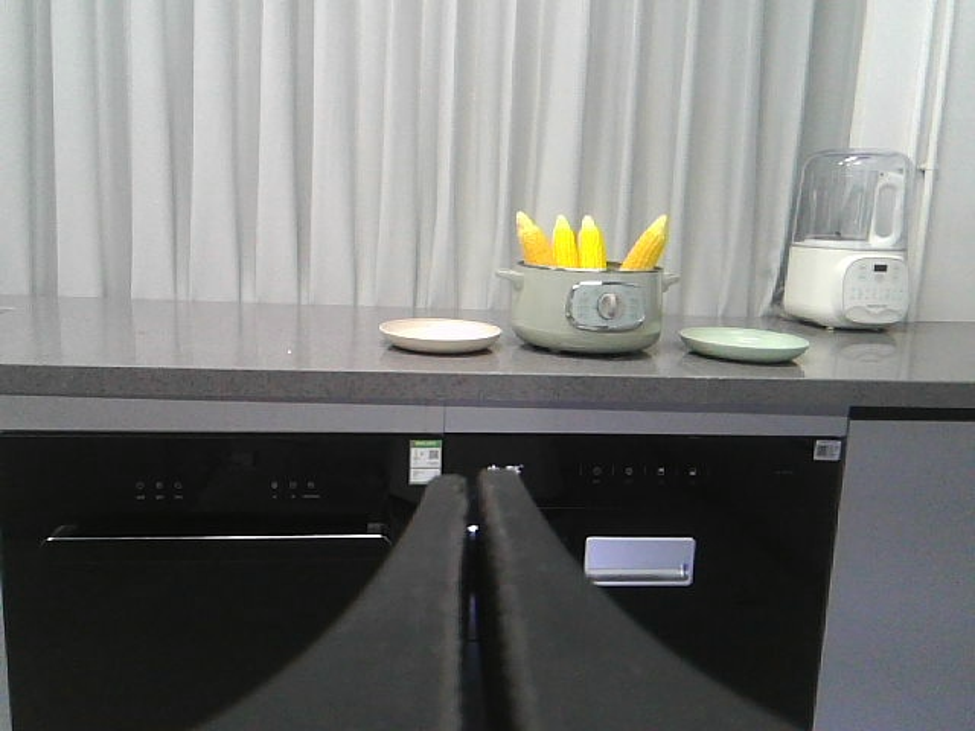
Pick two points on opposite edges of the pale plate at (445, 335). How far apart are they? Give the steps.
True size ≈ 17.4 cm
Edge pixels: (386, 335), (498, 335)
Apparent size = 498 - 386 = 112 px
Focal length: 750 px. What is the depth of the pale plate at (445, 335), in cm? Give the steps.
Depth = focal length × true size / apparent size = 750 × 17.4 / 112 = 116.5 cm
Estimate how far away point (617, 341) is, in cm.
114.7
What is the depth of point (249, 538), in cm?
102.2
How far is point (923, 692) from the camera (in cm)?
118.7
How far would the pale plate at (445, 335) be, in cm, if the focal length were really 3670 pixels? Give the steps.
Depth = focal length × true size / apparent size = 3670 × 17.4 / 112 = 570.2 cm
